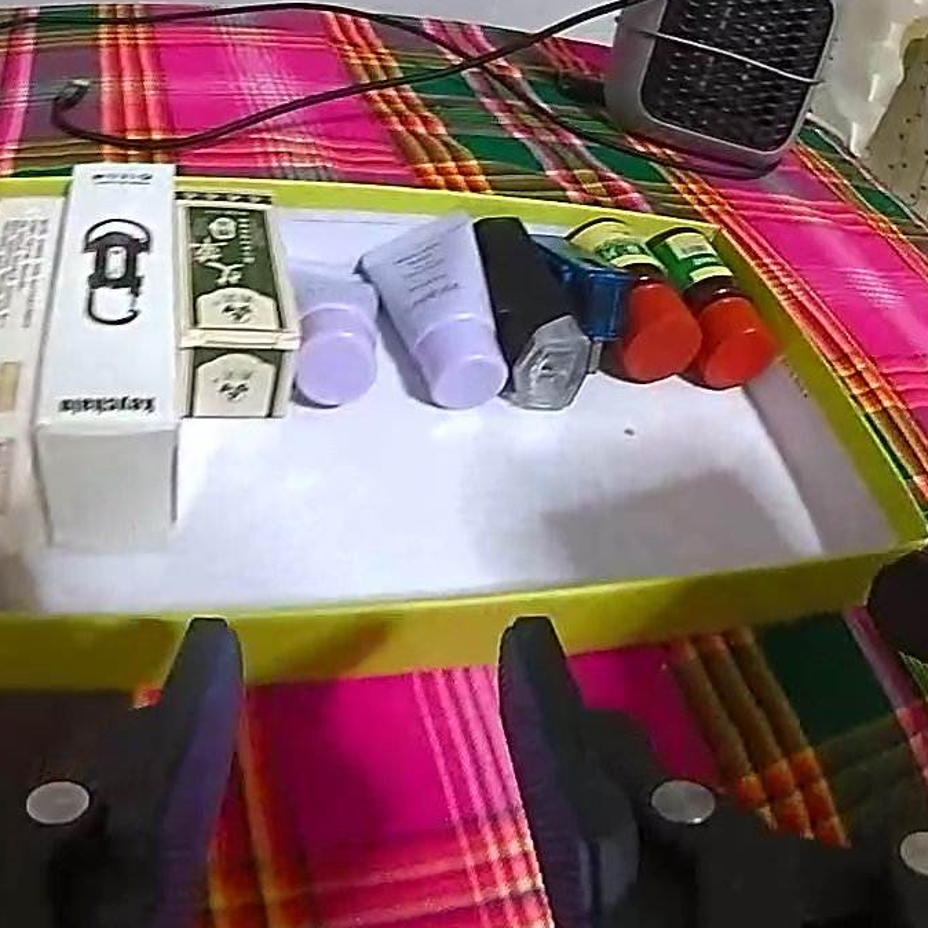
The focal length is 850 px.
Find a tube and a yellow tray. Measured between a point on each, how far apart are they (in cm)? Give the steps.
Tube: at (431, 281), depth ≈ 25.1 cm
Yellow tray: at (821, 468), depth ≈ 24.7 cm
Gap across the image ≈ 14.0 cm
Depth gap = 25.1 - 24.7 = 0.4 cm
Distance = sqrt(gap across the image^2 + depth gap^2) = sqrt(14.0^2 + 0.4^2) = 14.0 cm
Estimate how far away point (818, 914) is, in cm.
6.3
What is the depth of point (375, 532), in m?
0.209
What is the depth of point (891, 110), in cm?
76.4
